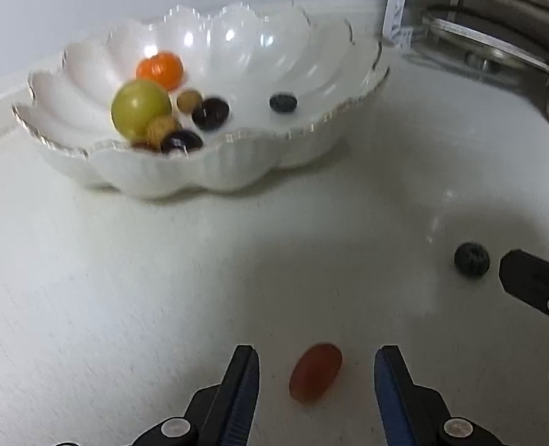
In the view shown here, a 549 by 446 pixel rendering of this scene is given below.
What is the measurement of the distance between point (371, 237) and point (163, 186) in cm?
12.6

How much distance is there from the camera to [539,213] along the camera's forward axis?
9.71 inches

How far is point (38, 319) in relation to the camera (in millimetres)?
187

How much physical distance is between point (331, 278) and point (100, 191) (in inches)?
6.95

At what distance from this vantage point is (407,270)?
21.0 cm

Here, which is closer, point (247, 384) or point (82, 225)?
point (247, 384)

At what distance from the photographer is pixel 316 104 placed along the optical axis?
307 mm

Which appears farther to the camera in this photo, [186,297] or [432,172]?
[432,172]

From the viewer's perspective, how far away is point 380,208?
24.7cm

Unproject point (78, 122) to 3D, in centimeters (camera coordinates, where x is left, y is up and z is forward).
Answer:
(16.8, 8.8, 29.2)

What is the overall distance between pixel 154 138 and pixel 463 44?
1.157 ft

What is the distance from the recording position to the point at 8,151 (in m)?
0.315

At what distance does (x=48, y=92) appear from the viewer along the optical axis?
0.894 feet

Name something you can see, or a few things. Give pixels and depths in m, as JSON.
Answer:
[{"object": "red fruit", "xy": [316, 372], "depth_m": 0.156}]

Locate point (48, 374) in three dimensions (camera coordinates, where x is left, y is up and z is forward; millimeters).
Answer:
(119, -74, 164)

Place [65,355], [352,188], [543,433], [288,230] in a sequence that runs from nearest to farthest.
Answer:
[543,433] → [65,355] → [288,230] → [352,188]

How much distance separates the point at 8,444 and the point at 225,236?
6.79 inches

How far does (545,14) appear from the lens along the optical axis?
0.276 meters
